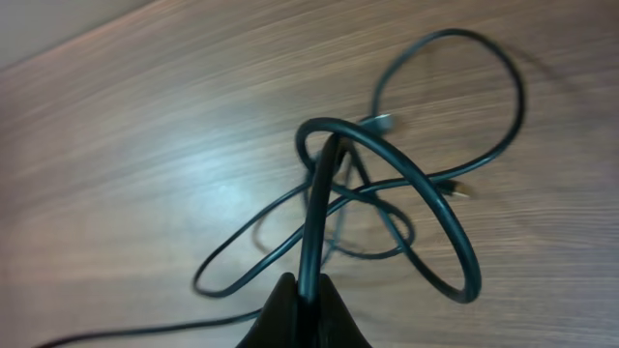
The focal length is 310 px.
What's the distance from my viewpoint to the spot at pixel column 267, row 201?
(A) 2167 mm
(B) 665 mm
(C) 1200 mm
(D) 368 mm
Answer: (D) 368 mm
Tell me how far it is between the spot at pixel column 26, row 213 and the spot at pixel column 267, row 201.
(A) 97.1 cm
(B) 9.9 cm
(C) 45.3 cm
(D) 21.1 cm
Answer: (C) 45.3 cm
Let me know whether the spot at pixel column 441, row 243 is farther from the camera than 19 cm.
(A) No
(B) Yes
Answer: (B) Yes
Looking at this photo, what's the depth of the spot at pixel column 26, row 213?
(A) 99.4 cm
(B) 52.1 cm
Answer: (B) 52.1 cm
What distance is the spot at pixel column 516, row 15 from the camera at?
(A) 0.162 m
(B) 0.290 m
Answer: (B) 0.290 m
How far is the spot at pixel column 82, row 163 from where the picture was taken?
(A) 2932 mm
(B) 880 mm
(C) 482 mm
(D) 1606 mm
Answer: (C) 482 mm
